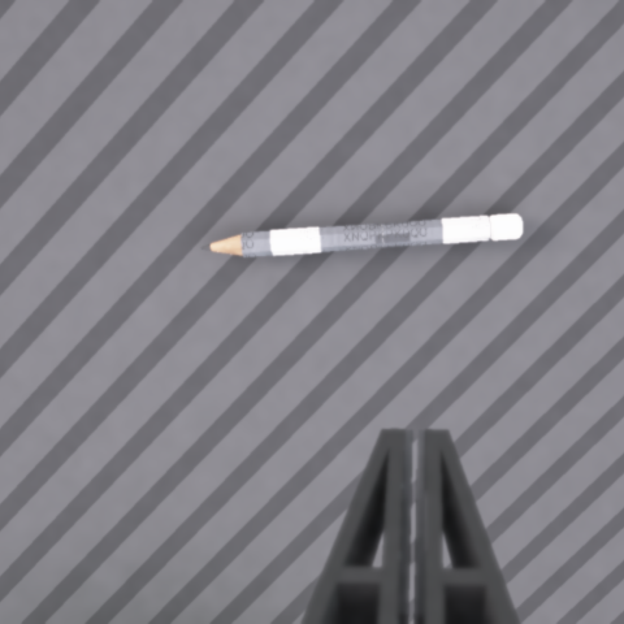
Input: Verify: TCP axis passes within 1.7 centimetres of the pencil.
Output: no
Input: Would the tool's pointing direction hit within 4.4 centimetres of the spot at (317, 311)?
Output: no
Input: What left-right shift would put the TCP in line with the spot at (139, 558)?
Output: left: 9.8 centimetres
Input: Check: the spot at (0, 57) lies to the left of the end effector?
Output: yes
